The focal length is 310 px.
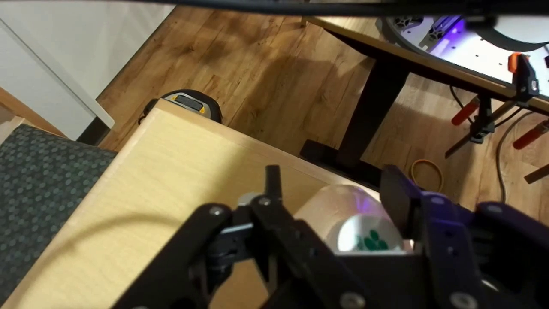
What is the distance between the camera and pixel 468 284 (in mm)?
73

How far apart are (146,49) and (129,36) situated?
145 millimetres

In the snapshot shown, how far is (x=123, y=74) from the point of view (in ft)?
5.110

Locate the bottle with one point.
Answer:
(321, 210)

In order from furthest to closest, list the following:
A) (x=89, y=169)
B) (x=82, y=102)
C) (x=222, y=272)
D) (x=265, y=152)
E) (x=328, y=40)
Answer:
(x=328, y=40) > (x=82, y=102) > (x=89, y=169) > (x=265, y=152) > (x=222, y=272)

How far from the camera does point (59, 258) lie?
456 millimetres

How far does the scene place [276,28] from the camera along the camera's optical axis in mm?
1671

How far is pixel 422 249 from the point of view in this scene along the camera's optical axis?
0.340 ft

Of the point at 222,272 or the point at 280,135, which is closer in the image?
the point at 222,272

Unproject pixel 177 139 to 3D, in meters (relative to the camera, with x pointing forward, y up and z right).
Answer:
(0.520, 0.026, -0.163)

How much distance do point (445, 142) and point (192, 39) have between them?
52.32 inches

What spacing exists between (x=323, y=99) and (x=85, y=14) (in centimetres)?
102.7

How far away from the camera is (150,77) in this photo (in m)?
1.549

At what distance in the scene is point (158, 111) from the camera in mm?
540

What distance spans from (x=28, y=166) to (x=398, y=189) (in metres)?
1.008

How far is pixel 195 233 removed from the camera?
10.4 cm

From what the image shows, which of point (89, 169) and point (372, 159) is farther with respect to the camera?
point (372, 159)

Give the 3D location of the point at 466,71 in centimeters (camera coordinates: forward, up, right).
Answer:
(53.8, 14.4, 32.5)
